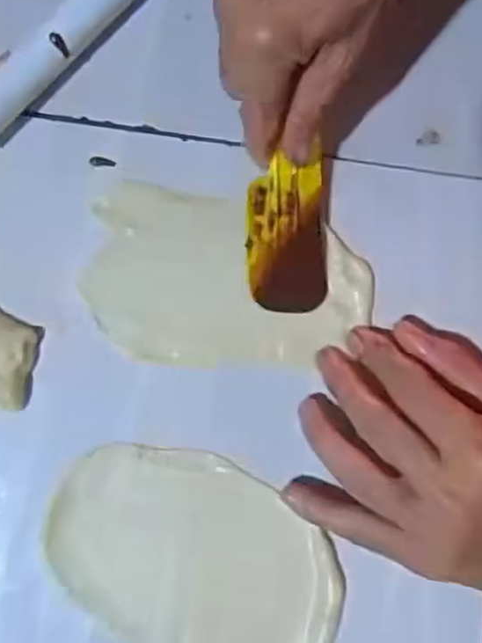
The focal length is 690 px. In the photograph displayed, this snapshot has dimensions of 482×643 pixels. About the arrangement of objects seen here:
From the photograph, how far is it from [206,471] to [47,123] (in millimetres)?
207

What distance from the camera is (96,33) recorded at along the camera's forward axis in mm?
369

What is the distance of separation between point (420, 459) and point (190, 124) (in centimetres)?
32.9

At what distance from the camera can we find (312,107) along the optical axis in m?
0.318

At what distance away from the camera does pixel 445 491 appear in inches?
12.48

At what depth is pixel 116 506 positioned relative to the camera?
0.356m

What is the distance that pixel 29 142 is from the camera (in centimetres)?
37.1

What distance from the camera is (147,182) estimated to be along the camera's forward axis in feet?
1.240

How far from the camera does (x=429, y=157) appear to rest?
394 millimetres

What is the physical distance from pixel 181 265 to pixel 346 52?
142 mm

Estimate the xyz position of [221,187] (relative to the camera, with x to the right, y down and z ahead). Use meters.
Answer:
(-0.011, -0.075, 0.379)

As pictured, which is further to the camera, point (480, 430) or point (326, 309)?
point (326, 309)

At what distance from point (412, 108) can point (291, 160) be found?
0.101 meters

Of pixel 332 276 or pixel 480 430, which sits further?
pixel 332 276

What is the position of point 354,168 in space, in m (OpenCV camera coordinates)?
(0.065, -0.088, 0.390)

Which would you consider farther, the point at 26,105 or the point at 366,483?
the point at 26,105

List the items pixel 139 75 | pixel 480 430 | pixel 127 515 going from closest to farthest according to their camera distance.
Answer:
1. pixel 480 430
2. pixel 127 515
3. pixel 139 75

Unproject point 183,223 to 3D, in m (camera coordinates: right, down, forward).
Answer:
(-0.032, -0.054, 0.375)

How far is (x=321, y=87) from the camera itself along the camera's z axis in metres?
0.309

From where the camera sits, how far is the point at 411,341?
353mm

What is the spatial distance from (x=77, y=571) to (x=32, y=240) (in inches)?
6.58

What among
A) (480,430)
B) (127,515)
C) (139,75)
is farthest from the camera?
(139,75)

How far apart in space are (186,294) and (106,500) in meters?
0.109
